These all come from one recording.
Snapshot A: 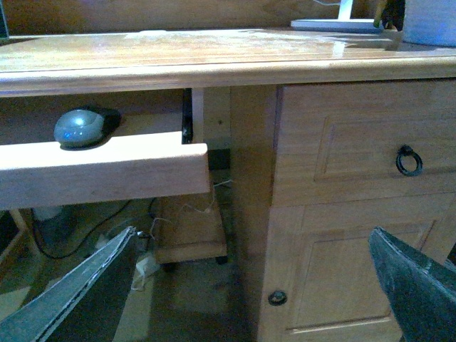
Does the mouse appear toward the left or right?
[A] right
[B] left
B
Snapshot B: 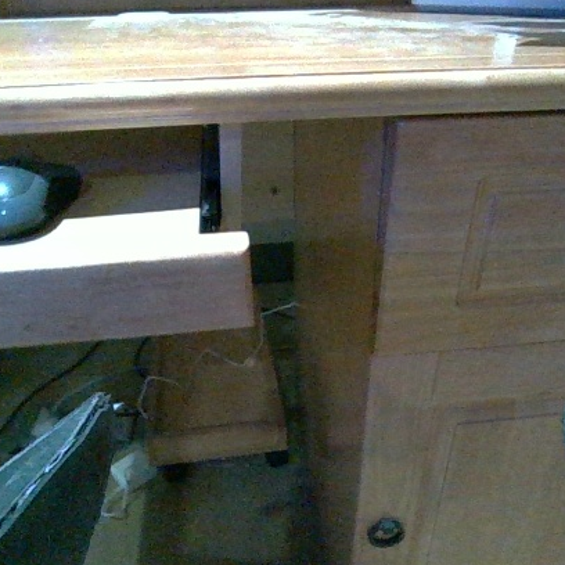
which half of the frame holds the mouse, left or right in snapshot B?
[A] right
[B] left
B
